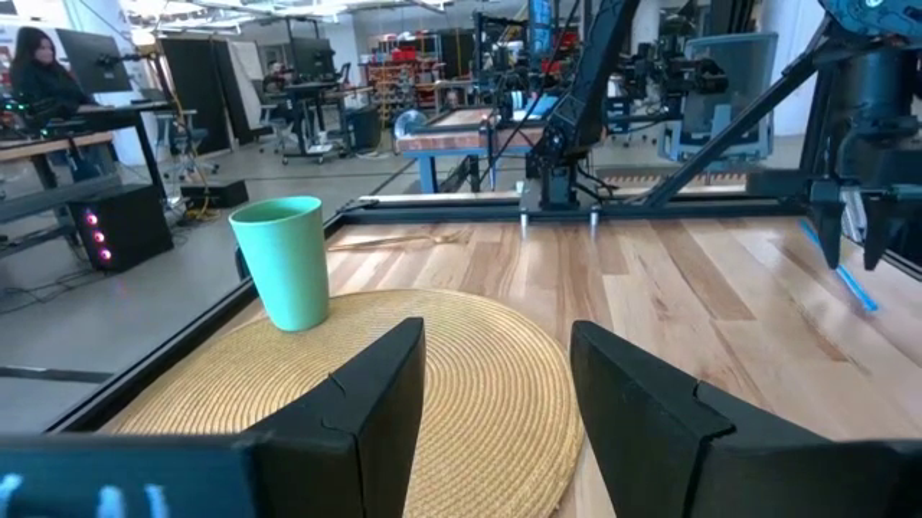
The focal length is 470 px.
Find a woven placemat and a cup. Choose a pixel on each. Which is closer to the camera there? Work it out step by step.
Woven placemat: at (500, 433), depth ≈ 32.4 cm
Cup: at (277, 225), depth ≈ 41.6 cm
Compare the depths: 32.4 < 41.6
Closer to the camera: woven placemat
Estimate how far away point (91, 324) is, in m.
2.339
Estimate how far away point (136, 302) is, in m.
2.533
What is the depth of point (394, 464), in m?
0.074
